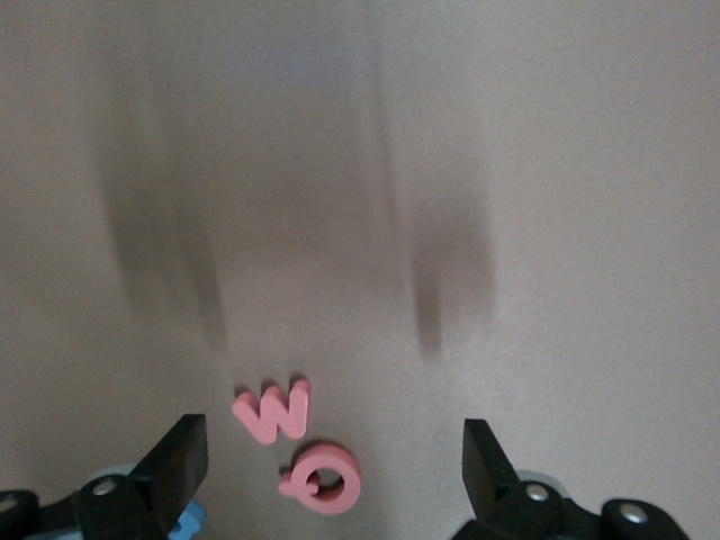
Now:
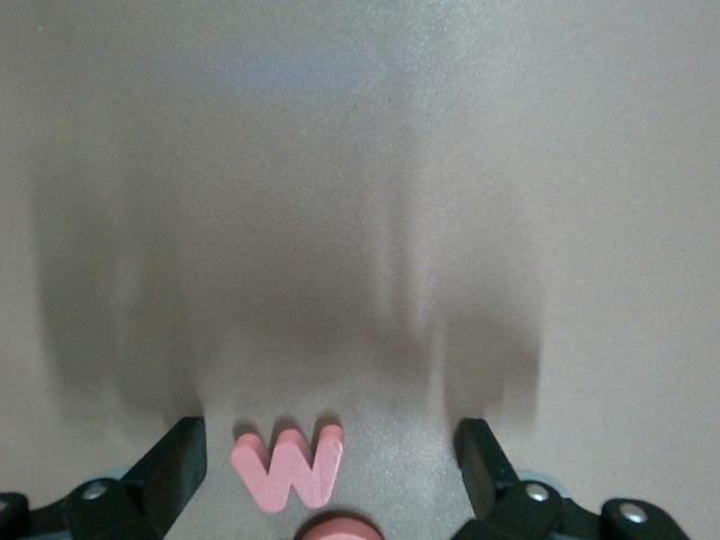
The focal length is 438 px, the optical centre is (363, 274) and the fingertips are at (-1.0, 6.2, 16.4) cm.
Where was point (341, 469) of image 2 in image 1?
[312, 407]
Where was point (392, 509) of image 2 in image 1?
[357, 429]
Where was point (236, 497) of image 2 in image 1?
[244, 437]
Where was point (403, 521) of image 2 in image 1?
[366, 438]
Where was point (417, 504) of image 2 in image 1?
[377, 421]
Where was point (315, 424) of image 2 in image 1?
[289, 381]
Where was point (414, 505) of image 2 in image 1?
[374, 422]
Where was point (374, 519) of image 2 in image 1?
[343, 441]
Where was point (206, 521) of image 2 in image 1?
[221, 456]
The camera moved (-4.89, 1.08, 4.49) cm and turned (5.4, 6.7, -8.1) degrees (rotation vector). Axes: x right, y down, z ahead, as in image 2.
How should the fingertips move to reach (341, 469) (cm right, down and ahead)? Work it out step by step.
In image 1: (312, 407)
Lens distortion: small
Corrected for the turn = (312, 407) rotated by (-5.4, -6.7, 8.1) degrees = (234, 444)
Shift in x = 234 - 341 = -107 px
Pixels from centre = 234 - 363 = -129 px
Depth = (focal length × move right - pixels from centre × move ahead) / shift = (438 × (-4.89) - (-129) × 4.49) / (-107) = (-2141.82 - (-579.21)) / (-107) = -1562.61 / (-107) = 14.6 cm
Right of the camera = (x - centre x) × depth / focal length = (341 - 363) × 14.6 / 438 = -0.7 cm
Down from the camera = (y - centre y) × depth / focal length = (469 - 274) × 14.6 / 438 = 6.5 cm
Offset = (right, down, depth) - fingertips = (-0.7, 6.5, 14.6) - (-1.0, 6.2, 16.4) = (0.3, 0.3, -1.8) cm
If I closed now, would that point be between the fingertips? yes
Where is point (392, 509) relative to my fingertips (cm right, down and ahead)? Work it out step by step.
In image 1: (357, 429)
Lens distortion: small
Corrected for the turn = (357, 429) rotated by (-5.4, -6.7, 8.1) degrees = (278, 473)
Shift in x = 278 - 392 = -114 px
Pixels from centre = 278 - 363 = -85 px
Depth = (focal length × move right - pixels from centre × move ahead) / shift = (438 × (-4.89) - (-85) × 4.49) / (-114) = (-2141.82 - (-381.65)) / (-114) = -1760.17 / (-114) = 15.4 cm
Right of the camera = (x - centre x) × depth / focal length = (392 - 363) × 15.4 / 438 = 1.0 cm
Down from the camera = (y - centre y) × depth / focal length = (509 - 274) × 15.4 / 438 = 8.3 cm
Offset = (right, down, depth) - fingertips = (1.0, 8.3, 15.4) - (-1.0, 6.2, 16.4) = (2.0, 2.1, -1.0) cm
If I closed now, would that point be between the fingertips? no
